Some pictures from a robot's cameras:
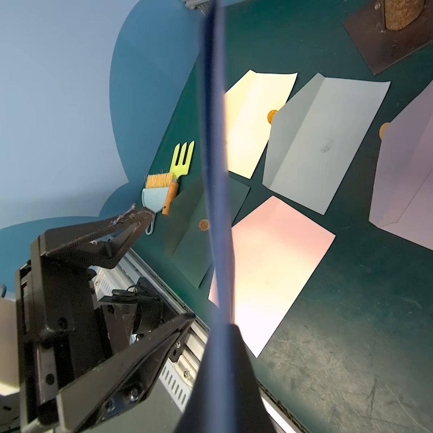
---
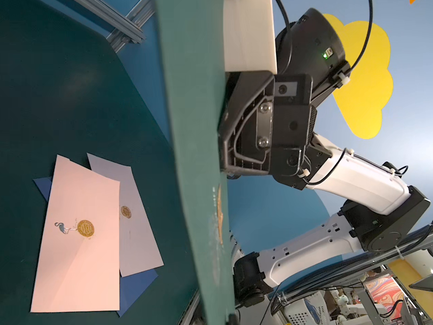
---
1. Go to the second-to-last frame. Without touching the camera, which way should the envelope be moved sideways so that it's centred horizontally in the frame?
Left.
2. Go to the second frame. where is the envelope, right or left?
Left.
